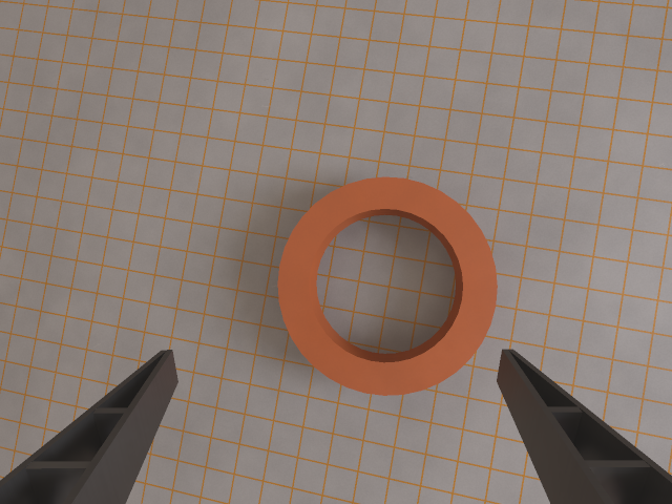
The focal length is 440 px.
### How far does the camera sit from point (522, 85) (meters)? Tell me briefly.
Point (522, 85) is at a depth of 0.239 m.

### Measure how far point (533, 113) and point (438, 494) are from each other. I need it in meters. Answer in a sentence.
The actual distance between point (533, 113) and point (438, 494) is close to 0.209 m.

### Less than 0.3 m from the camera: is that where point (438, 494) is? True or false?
true

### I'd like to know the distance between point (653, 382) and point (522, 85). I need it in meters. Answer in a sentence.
The segment joining point (653, 382) and point (522, 85) has a length of 0.168 m.

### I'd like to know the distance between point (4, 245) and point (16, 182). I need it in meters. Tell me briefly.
Going straight from point (4, 245) to point (16, 182) covers 0.039 m.

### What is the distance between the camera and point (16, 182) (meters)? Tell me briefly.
By my estimate, point (16, 182) is 0.273 m from the camera.

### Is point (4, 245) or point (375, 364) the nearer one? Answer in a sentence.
Comparing how far point (4, 245) and point (375, 364) are from the camera, the nearer is point (375, 364).

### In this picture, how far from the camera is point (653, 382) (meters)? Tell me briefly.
Point (653, 382) sits 0.225 m from the camera.

